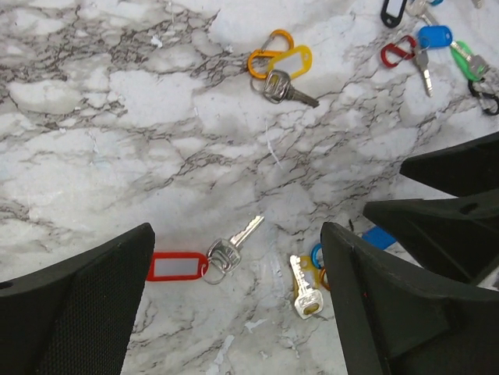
Suppose a toss meant for the yellow-tagged key seen at (295, 62) hit the red-tagged key seen at (175, 266) instead. Did it go wide to the left or right of the target, as seen by the camera? -> Left
To move the view from the red-tagged key seen at (175, 266) over to the yellow-tagged key seen at (295, 62), should the camera pan right or left? -> Right
Were the red carabiner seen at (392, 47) swapped with the orange clip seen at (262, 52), would the red carabiner move toward the right side of the frame? -> No
Suppose someone pokes the red carabiner so it slides right in the picture; does it go toward the centre or away from the centre of the frame? -> Away from the centre
Looking from the bottom of the picture upward, is the yellow-tagged key seen at (295, 62) seen earlier than the red-tagged key seen at (175, 266)? -> No
